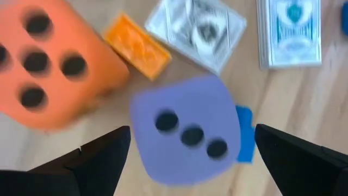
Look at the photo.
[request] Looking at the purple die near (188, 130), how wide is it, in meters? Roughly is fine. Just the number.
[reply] 0.08
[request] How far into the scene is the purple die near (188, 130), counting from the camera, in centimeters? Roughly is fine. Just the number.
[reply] 13
